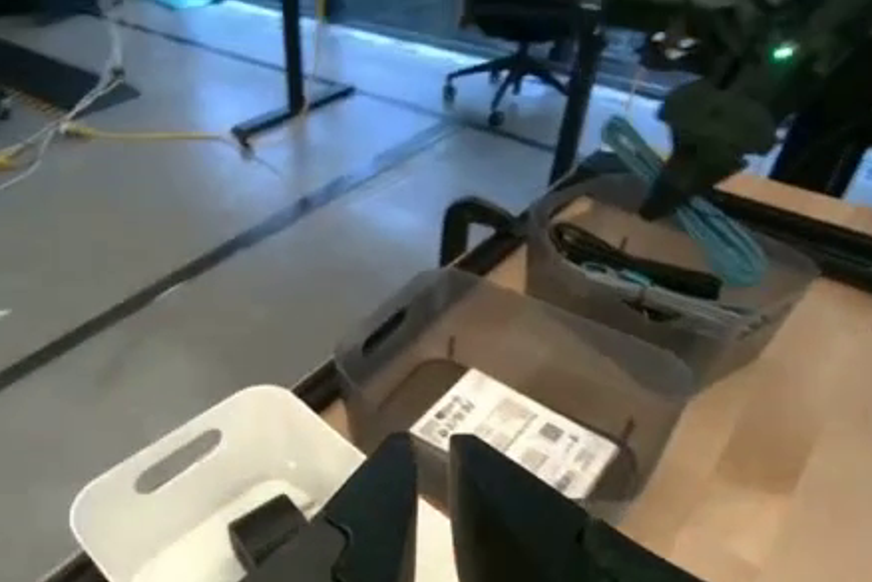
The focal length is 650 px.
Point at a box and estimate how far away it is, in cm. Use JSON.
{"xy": [468, 359], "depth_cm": 51.4}
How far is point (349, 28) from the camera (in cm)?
402.6
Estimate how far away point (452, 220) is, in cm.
66.3
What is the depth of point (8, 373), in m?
1.78
